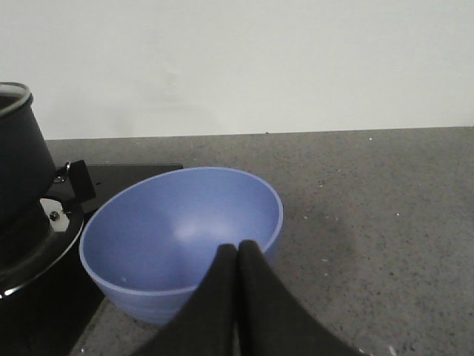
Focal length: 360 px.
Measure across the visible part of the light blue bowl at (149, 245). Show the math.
Actual span ≈ 14.5 cm
Edges: (97, 284), (269, 185)
Span in the image = sqrt((269 - 97)^2 + (284 - 185)^2) = 198 px
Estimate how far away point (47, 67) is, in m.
0.572
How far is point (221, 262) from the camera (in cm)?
9.7
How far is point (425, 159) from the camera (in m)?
0.441
